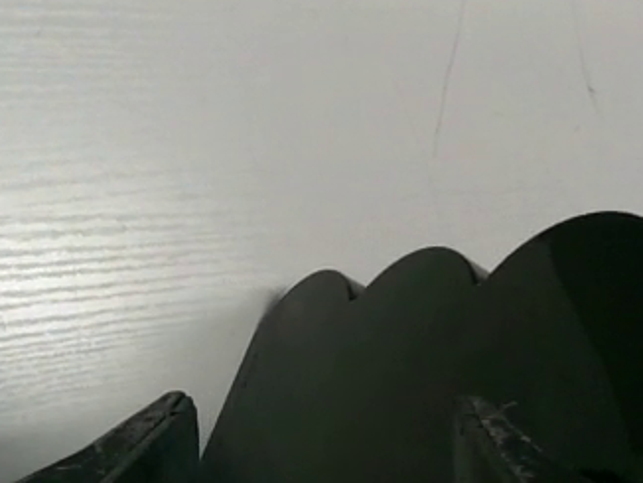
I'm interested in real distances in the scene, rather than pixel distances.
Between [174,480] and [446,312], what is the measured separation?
80mm

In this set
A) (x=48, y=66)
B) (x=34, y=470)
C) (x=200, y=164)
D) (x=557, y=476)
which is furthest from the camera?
(x=200, y=164)

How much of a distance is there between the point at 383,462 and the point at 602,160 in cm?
29.9

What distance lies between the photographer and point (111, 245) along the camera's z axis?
0.890ft

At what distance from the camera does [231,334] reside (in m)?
0.29

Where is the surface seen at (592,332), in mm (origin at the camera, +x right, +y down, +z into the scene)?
(50, 17, 138)

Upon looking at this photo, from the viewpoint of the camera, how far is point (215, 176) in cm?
29.6

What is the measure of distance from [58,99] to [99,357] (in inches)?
3.48

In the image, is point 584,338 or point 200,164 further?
point 200,164

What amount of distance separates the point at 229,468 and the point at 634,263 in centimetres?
13.8

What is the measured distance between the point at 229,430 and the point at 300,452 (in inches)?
2.55

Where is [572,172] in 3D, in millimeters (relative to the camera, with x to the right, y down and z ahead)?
(130, -35, 400)

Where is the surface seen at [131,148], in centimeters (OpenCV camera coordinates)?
(-6.7, -3.2, 28.0)

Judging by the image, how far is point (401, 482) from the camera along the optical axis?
0.507 feet

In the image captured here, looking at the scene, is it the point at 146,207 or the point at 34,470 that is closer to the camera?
the point at 34,470

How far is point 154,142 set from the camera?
0.937ft

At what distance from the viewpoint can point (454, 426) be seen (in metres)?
0.14

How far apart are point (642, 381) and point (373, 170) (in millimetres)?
219

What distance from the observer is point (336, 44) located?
0.33 m

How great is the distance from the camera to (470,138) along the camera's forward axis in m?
0.37

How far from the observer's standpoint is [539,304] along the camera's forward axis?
0.508 feet

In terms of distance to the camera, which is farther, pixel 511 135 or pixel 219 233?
pixel 511 135

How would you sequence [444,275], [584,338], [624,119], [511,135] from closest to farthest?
[584,338]
[444,275]
[511,135]
[624,119]
